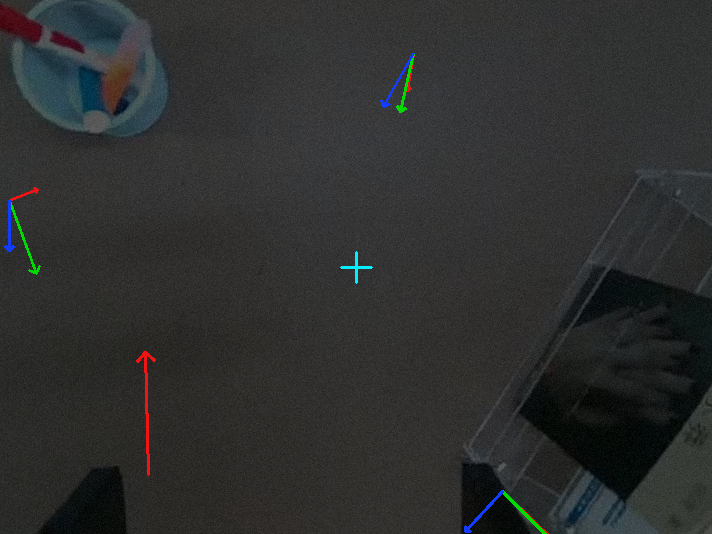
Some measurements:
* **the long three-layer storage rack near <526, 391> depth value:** 22.3 inches
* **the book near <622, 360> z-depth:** 19.1 inches
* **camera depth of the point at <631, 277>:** 20.4 inches
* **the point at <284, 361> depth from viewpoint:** 20.6 inches
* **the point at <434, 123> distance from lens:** 20.1 inches
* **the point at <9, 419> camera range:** 19.2 inches
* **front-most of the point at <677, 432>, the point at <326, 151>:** the point at <677, 432>
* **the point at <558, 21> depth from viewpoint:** 20.3 inches
